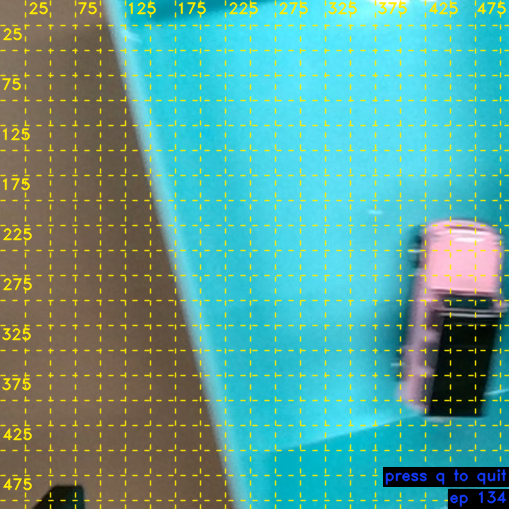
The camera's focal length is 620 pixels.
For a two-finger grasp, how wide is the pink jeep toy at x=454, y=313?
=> 2.2 in
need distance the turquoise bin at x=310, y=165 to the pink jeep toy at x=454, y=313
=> 5.0 in
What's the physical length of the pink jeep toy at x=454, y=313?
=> 5.0 in
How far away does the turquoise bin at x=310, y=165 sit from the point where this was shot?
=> 15.2 in
